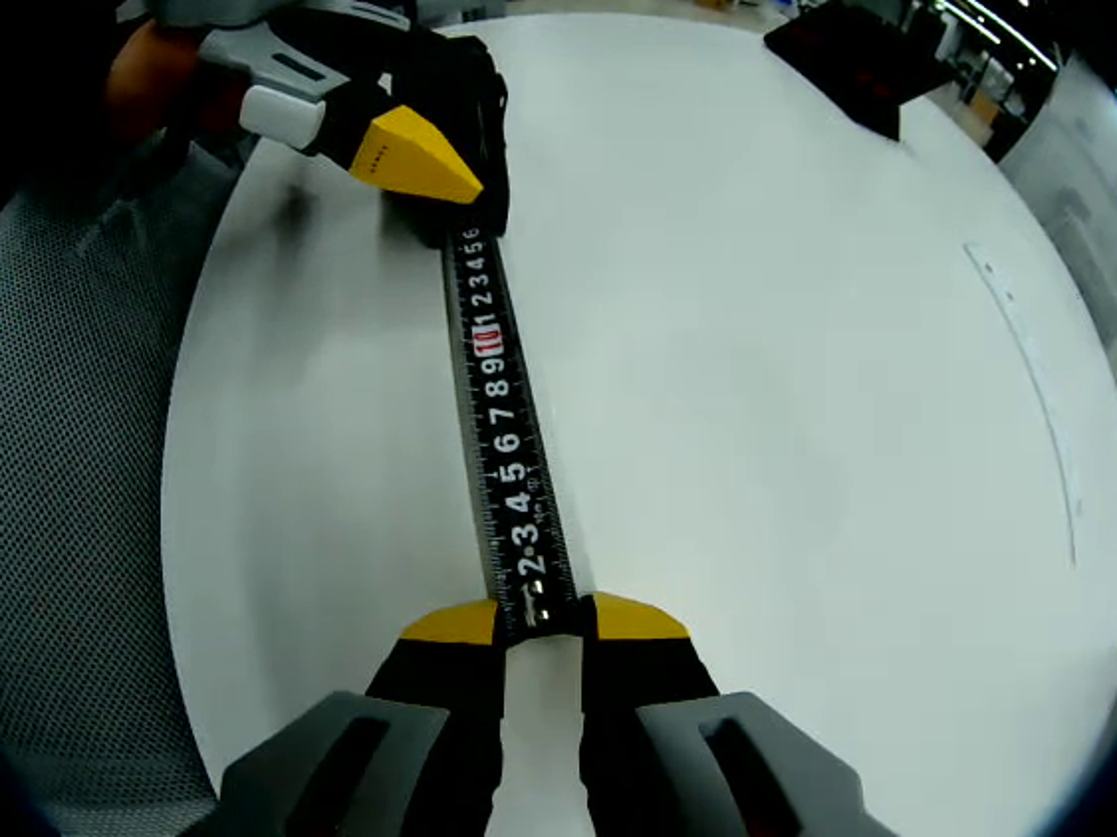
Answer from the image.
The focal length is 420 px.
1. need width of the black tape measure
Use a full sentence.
A grasp on the black tape measure requires a jaw opening of about 24 millimetres.
